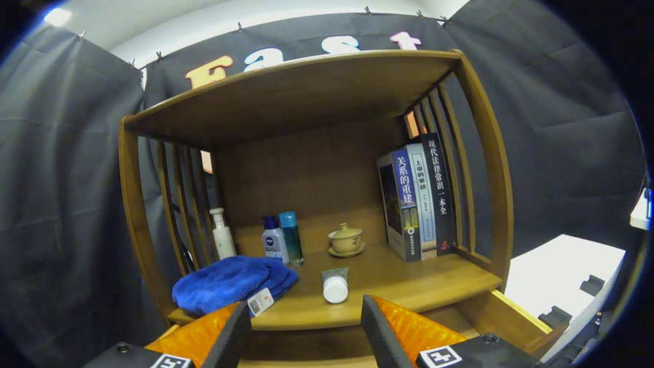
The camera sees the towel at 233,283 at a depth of 30.5 cm.
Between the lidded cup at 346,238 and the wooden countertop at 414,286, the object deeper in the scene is the lidded cup.
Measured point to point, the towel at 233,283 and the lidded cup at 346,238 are 29.4 cm apart.
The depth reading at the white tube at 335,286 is 32.3 cm.
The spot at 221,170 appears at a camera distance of 66.2 cm.
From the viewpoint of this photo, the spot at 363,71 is 33.9 cm away.
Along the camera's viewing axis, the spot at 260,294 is 31.7 cm out.
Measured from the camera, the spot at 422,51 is 28.8 cm away.
